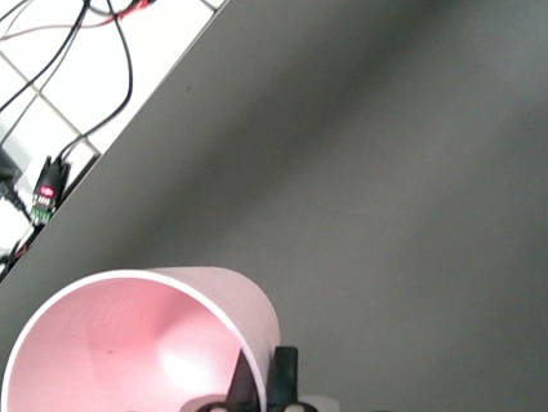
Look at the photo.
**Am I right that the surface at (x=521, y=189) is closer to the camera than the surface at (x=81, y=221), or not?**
yes

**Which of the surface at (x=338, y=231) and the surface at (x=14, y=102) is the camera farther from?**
the surface at (x=14, y=102)

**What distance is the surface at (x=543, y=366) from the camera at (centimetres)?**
53.9 cm

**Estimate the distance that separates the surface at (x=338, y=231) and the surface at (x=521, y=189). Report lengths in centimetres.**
20.6 cm

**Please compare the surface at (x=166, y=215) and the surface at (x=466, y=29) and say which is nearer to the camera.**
the surface at (x=466, y=29)

